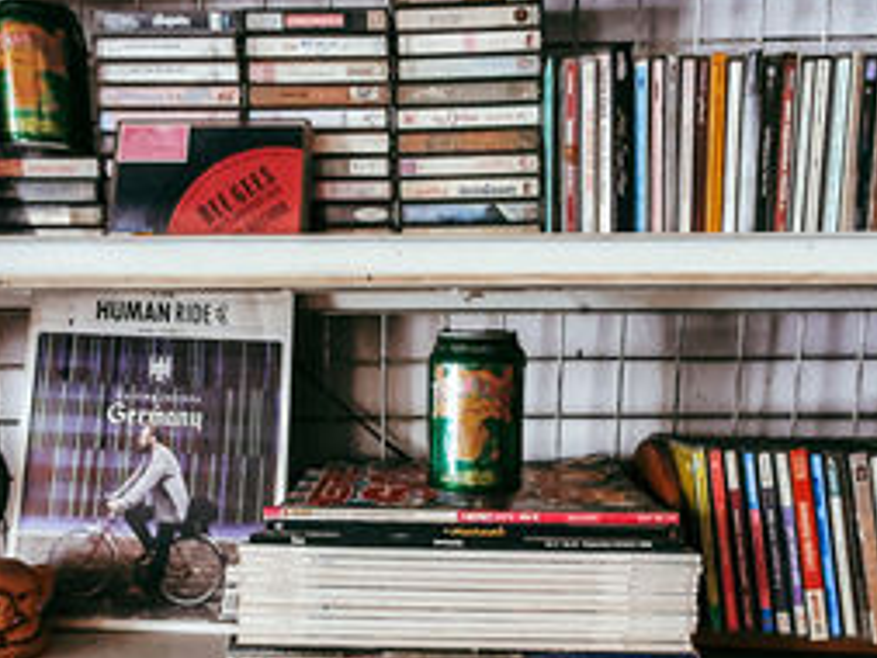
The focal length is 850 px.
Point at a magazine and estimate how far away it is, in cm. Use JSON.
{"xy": [150, 448], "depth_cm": 69.5}
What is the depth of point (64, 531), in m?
0.690
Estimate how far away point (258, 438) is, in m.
0.691
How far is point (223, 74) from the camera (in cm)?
62.4
